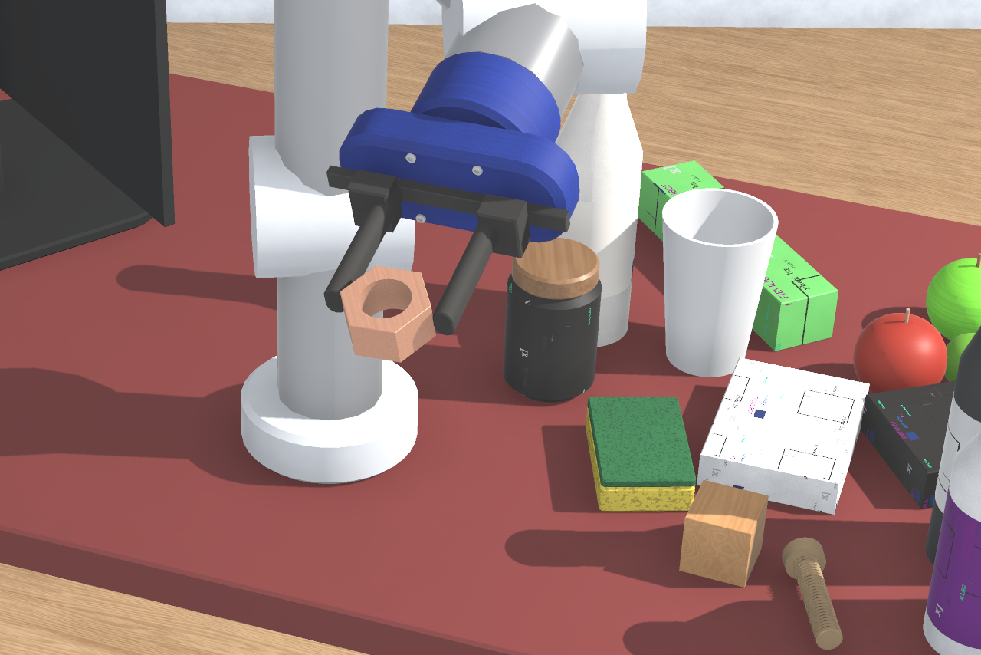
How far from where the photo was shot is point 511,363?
1.514 metres

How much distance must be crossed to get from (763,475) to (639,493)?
80 mm

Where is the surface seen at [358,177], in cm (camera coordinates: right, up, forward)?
(-6.4, 7.2, 110.1)

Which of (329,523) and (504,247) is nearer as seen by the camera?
(504,247)

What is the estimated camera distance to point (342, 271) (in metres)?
1.067

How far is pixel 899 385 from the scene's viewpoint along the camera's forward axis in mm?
1506

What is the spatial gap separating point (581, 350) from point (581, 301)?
0.124ft

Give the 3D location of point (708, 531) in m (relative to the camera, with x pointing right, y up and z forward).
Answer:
(0.129, -0.121, 1.355)

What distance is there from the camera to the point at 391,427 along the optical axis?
1433 millimetres

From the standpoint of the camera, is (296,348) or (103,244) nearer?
(296,348)

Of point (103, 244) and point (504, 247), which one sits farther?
point (103, 244)

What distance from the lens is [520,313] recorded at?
1.487 metres

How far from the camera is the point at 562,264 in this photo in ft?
4.864

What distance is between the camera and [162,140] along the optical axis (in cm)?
146.4

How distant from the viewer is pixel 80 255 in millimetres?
1652

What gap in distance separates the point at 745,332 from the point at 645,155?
202.4cm

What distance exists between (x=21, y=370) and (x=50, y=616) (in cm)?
111.1
